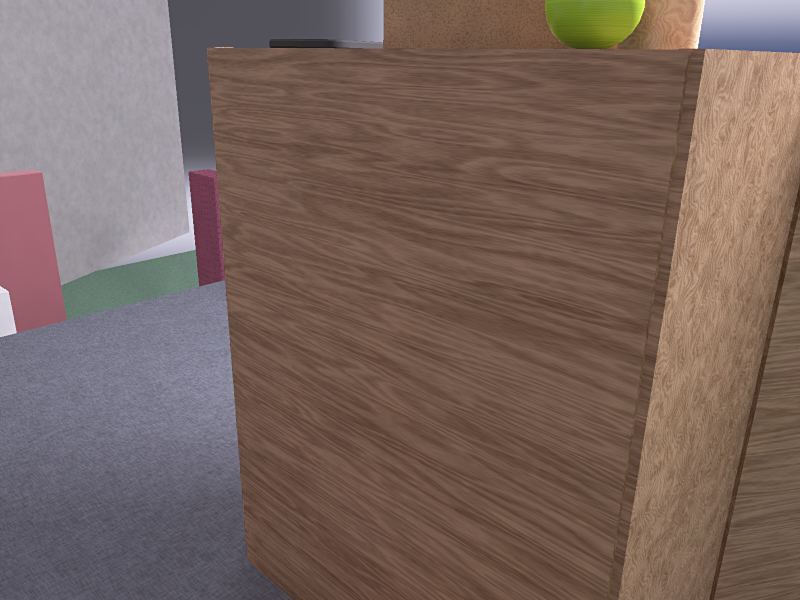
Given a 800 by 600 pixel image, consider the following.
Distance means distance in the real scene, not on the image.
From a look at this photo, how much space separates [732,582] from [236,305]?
0.610 m

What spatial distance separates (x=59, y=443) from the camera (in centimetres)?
116.7

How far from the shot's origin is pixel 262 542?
2.823ft

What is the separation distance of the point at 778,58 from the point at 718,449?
0.323 metres

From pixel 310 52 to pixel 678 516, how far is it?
494 mm

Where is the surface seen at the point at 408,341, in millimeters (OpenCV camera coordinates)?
(7, 36, 575)

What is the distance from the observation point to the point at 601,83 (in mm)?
401

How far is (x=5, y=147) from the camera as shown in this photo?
13.230ft

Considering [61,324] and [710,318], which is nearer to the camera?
[710,318]

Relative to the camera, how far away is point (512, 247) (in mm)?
475

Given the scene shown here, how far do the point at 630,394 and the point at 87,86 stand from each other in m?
5.014

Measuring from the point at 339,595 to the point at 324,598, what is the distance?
35mm

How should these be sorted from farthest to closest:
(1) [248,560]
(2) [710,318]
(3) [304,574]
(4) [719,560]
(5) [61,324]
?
(5) [61,324], (1) [248,560], (3) [304,574], (4) [719,560], (2) [710,318]

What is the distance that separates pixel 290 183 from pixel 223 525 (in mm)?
568

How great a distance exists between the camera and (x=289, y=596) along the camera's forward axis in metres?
0.843

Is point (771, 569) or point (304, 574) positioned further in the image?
point (304, 574)

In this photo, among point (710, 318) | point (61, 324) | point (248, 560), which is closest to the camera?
point (710, 318)

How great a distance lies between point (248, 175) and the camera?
2.251 feet

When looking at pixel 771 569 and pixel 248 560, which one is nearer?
pixel 771 569

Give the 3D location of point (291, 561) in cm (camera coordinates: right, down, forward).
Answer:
(-13.2, 31.9, 81.8)

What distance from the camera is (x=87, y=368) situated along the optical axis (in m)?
1.444

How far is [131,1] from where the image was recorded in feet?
16.247

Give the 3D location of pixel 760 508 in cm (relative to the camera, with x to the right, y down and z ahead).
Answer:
(36.2, 20.9, 67.3)
